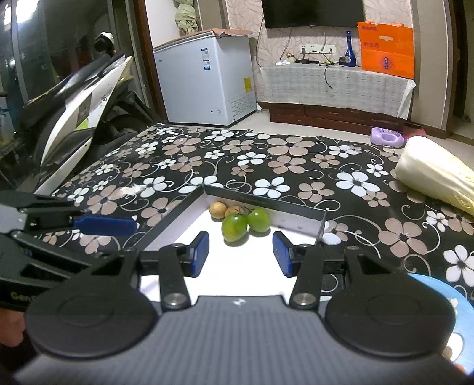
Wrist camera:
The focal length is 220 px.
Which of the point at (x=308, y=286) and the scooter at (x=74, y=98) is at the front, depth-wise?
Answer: point at (x=308, y=286)
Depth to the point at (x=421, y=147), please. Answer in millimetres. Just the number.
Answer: 246
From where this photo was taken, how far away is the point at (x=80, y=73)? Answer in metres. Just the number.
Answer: 0.803
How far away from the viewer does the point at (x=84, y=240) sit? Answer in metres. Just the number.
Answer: 0.290
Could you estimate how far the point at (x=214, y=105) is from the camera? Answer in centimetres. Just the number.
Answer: 183.1
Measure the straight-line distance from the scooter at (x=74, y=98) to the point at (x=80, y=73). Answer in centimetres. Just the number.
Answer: 14.1
